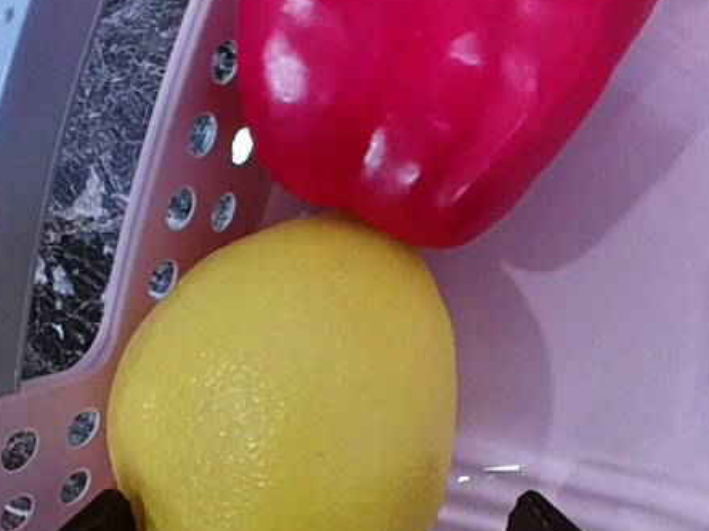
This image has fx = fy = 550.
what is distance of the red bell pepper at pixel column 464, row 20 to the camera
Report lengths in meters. 0.065 m
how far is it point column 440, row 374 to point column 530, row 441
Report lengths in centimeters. 4.8 cm
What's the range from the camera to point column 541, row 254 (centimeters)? 11.9 cm
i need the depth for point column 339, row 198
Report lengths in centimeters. 8.6 cm
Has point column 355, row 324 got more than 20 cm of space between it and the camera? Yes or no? no
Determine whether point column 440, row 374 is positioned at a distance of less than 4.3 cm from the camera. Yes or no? no
